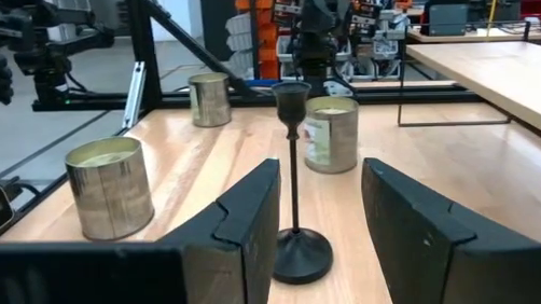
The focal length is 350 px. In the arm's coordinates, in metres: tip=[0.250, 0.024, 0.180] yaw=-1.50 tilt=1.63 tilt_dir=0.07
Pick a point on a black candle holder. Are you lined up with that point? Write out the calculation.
Black candle holder: at (303, 261)
Going straight down, the gripper lands: below the image
Offset right in the image: about -0.004 m
Offset up in the image: about 0.161 m
Image right, in the arm's axes = (cos(yaw), sin(yaw)) = (cos(-1.50), sin(-1.50)) = (0.071, -0.997)
Image up, in the arm's axes = (-sin(yaw), cos(yaw)) = (0.997, 0.071)
Move = offset right * image right + offset up * image up = -0.004 * (0.071, -0.997) + 0.161 * (0.997, 0.071) = (0.160, 0.015) m
New position = tip + move = (0.250, 0.024) + (0.160, 0.015) = (0.410, 0.039) m
Length of the move = sqrt(0.160^2 + 0.015^2) = 0.161 m
Lined up (within 0.02 m)? 0.161 >= 0.02, so no
